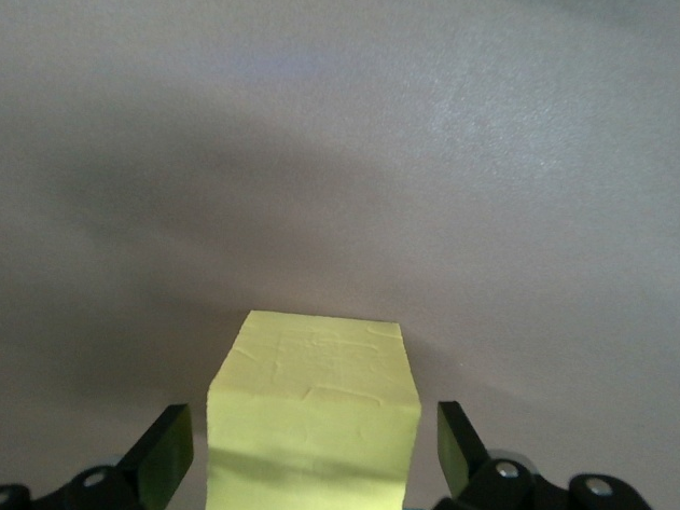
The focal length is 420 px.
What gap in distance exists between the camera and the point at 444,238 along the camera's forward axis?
16.7cm

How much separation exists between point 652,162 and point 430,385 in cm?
12.6

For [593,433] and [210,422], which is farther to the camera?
[593,433]

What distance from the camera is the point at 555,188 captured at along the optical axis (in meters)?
0.161

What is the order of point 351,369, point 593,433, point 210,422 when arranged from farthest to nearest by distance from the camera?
point 593,433 > point 351,369 > point 210,422

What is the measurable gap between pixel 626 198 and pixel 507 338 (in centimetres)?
7.3

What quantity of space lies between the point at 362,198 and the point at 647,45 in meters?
0.115

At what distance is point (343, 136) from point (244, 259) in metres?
0.063

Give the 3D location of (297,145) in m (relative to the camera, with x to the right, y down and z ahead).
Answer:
(-0.016, -0.041, 0.158)

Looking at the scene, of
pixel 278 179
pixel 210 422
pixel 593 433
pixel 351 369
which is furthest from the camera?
pixel 593 433

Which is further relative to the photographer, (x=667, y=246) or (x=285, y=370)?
(x=667, y=246)

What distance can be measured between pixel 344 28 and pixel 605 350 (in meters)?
0.171

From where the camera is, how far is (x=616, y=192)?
0.162 metres

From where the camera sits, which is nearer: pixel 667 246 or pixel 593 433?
pixel 667 246

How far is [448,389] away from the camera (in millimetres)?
186

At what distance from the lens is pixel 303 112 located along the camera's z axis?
155 millimetres

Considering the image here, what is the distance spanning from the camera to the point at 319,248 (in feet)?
0.553

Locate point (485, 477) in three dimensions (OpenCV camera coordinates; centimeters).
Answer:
(3.6, 5.5, 10.2)

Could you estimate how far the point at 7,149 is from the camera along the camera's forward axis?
0.519ft

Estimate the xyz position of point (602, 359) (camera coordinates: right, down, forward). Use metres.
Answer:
(0.116, 0.046, 0.181)

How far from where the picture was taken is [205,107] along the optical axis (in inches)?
6.06

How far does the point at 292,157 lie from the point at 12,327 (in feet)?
0.463

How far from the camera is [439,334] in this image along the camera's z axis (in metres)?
0.178
